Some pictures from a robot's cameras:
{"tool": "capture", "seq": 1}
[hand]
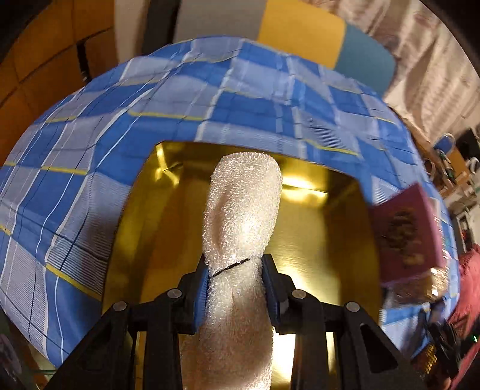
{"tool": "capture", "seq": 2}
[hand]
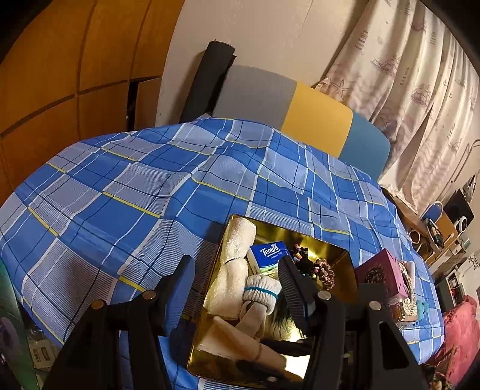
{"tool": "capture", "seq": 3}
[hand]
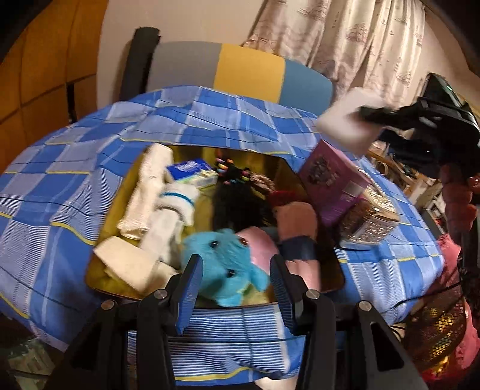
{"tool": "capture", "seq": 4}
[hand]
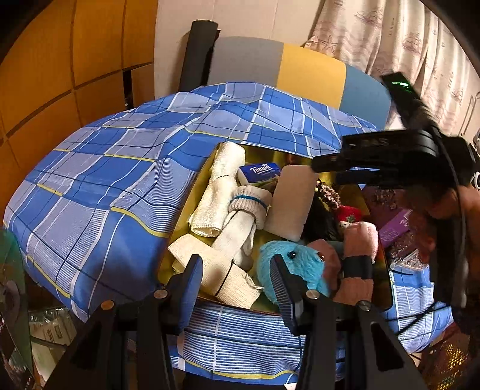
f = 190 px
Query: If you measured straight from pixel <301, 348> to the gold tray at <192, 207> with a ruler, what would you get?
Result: 21.9 cm
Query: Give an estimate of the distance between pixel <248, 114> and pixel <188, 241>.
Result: 50.9 cm
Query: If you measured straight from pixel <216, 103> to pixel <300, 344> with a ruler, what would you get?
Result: 72.5 cm
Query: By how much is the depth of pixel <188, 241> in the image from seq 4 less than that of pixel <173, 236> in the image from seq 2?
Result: 11.7 cm
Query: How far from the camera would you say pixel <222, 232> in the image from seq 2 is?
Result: 36.2 cm
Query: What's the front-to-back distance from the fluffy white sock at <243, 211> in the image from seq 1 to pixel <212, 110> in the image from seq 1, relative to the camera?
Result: 20.6 cm
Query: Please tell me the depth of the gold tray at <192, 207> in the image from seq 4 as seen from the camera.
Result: 24.0 cm
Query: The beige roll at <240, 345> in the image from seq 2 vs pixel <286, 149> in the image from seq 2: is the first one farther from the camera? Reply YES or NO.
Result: NO
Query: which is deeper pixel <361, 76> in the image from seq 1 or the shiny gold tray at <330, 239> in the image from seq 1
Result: Pixel <361, 76> in the image from seq 1
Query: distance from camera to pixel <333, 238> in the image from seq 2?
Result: 44.4 cm
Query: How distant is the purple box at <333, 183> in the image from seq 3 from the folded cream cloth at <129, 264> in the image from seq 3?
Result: 27.1 cm
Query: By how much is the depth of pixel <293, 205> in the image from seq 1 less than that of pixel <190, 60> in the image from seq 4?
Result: 58.2 cm
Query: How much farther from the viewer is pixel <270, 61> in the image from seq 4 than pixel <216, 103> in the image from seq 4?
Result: 12.1 cm
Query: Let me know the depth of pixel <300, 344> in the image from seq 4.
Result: 14.9 cm
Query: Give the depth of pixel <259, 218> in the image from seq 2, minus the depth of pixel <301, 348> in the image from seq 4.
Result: 26.9 cm
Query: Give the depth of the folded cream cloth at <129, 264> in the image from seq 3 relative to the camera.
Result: 15.5 cm
